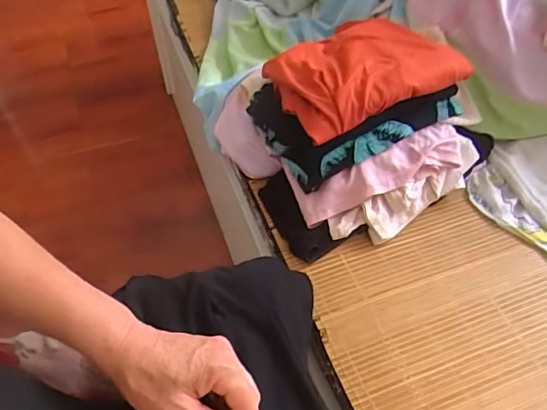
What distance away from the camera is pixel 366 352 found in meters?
0.565

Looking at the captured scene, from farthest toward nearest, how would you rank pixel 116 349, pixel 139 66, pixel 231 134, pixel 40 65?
1. pixel 40 65
2. pixel 139 66
3. pixel 231 134
4. pixel 116 349

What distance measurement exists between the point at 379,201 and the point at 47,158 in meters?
1.085

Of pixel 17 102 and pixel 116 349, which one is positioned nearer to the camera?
pixel 116 349

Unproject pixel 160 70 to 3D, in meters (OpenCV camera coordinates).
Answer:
(-0.329, -0.394, 1.435)

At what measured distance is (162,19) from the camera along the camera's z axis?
125.6 centimetres

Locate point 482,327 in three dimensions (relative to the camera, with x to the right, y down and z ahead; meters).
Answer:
(0.250, 0.147, 0.589)

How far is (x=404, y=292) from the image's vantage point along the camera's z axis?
2.005ft

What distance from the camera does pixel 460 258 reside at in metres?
0.645

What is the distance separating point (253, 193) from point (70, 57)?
47.52 inches

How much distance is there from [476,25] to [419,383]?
50.5 cm

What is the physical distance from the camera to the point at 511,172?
708mm

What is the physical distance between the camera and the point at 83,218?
1.189m

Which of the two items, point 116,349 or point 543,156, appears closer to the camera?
point 116,349

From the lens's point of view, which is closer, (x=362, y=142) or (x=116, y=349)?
(x=116, y=349)

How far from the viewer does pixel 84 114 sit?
1.393 metres

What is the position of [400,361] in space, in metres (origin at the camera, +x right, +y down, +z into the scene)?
(0.145, 0.178, 0.560)

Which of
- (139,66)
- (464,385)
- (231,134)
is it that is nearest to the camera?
(464,385)

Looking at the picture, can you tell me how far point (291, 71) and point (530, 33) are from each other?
370mm

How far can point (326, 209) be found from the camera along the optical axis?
0.645 metres

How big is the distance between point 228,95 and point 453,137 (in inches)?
13.09

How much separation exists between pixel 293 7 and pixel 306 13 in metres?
0.030

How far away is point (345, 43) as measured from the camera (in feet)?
2.243
